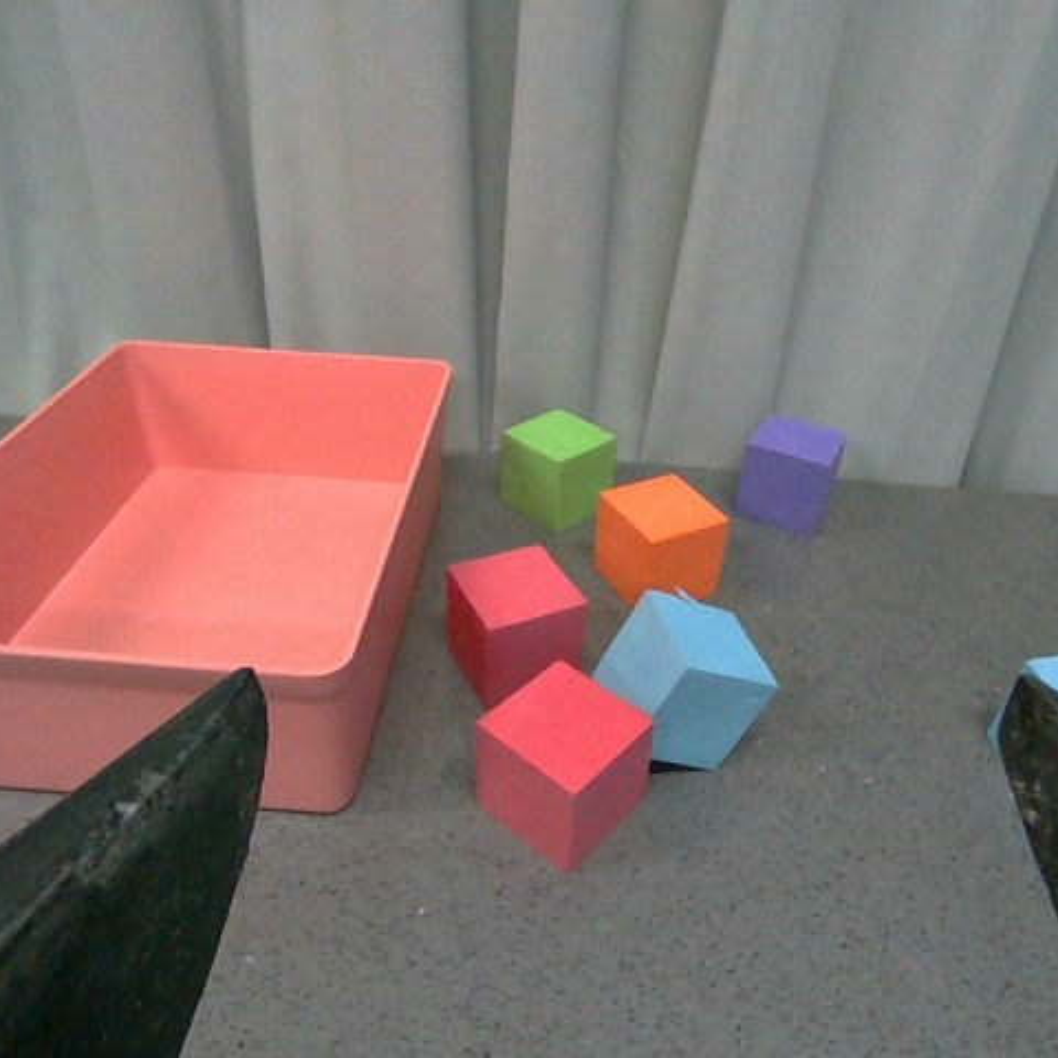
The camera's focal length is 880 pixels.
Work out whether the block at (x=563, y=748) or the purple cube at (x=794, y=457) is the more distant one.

the purple cube

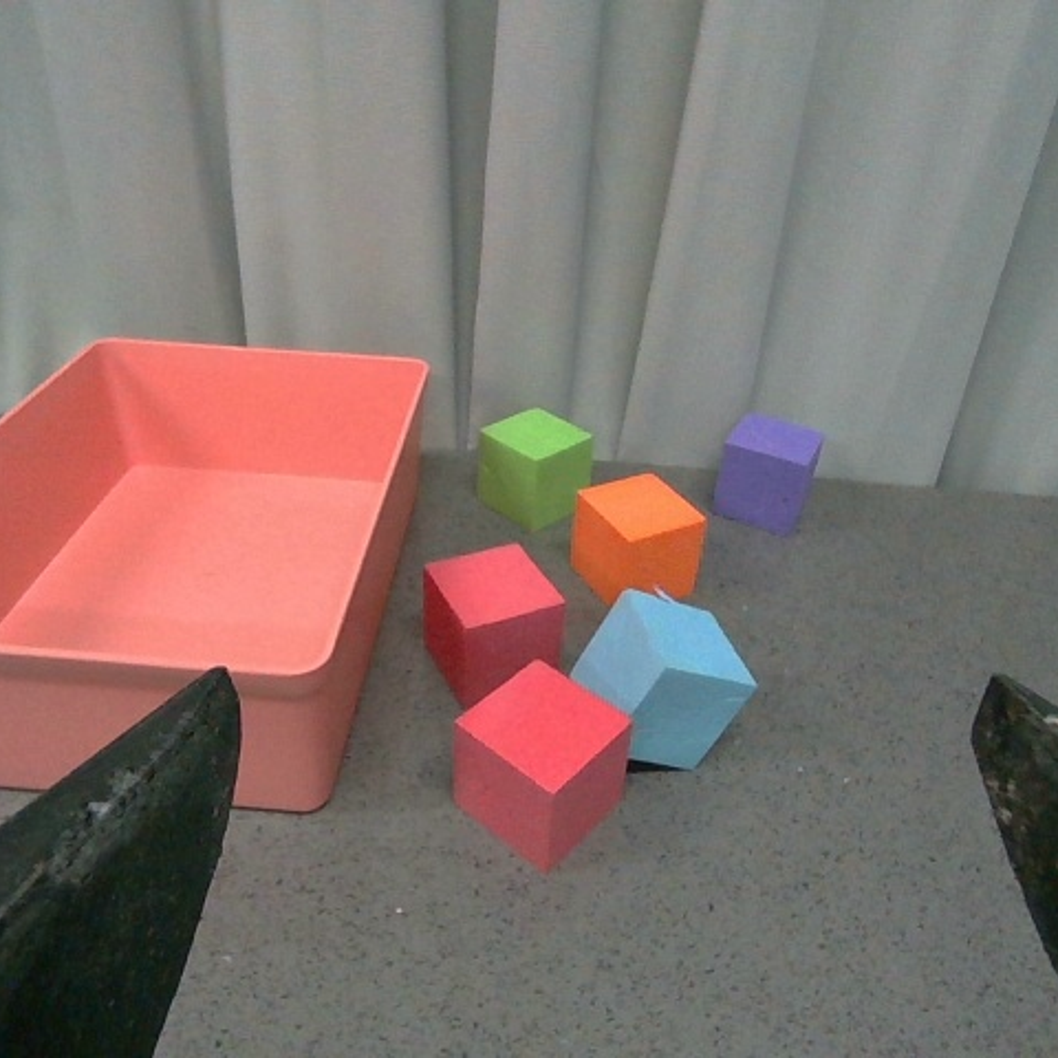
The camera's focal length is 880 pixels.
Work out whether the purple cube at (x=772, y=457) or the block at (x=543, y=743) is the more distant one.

the purple cube

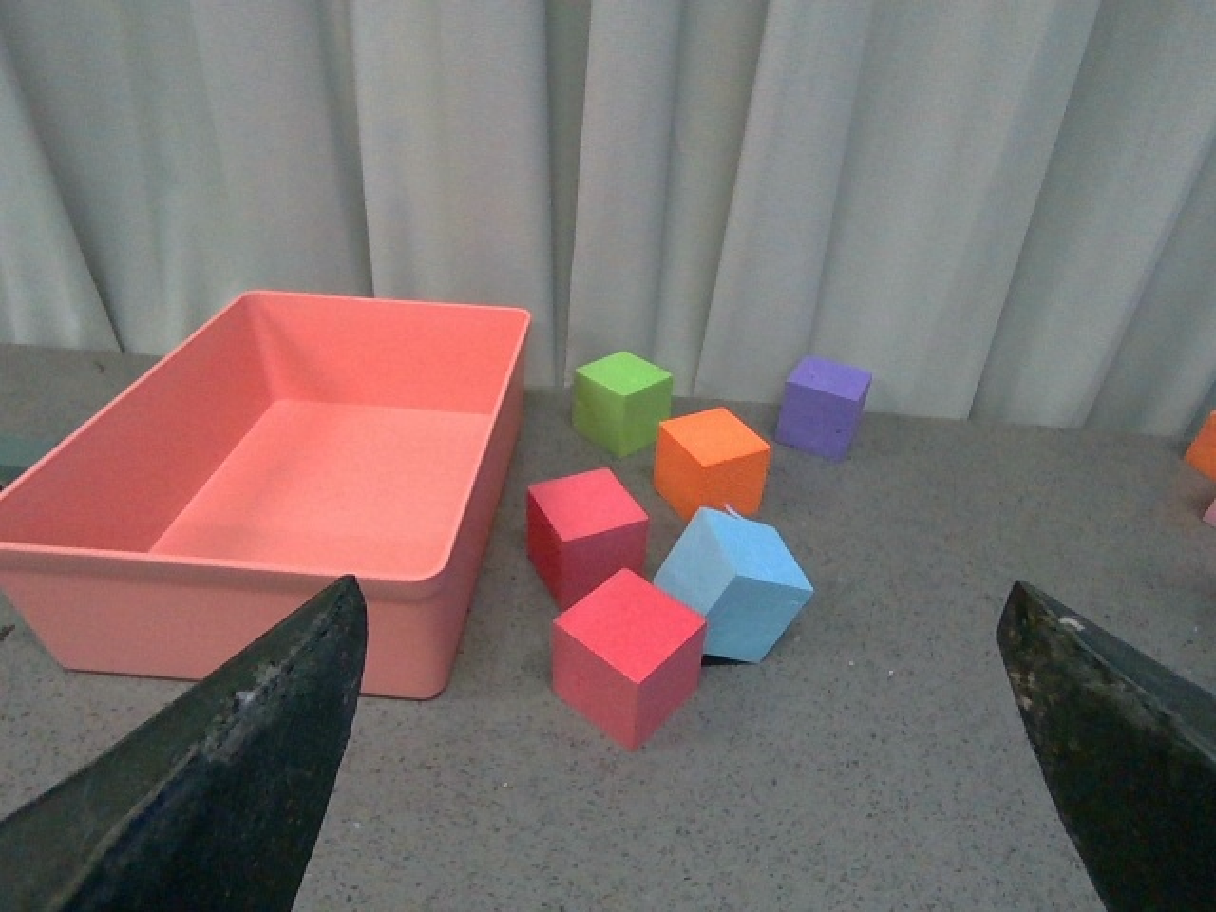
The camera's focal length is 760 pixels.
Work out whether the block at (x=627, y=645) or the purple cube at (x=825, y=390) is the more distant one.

the purple cube

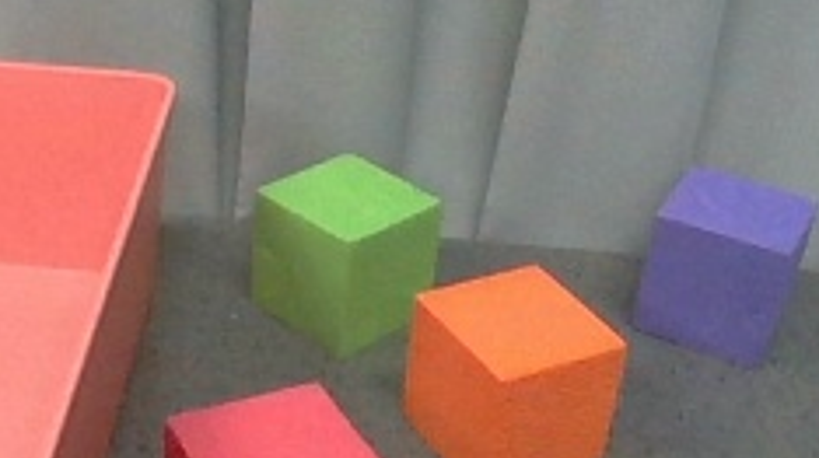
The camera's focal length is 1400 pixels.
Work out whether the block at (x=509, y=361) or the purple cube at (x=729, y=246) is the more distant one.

the purple cube

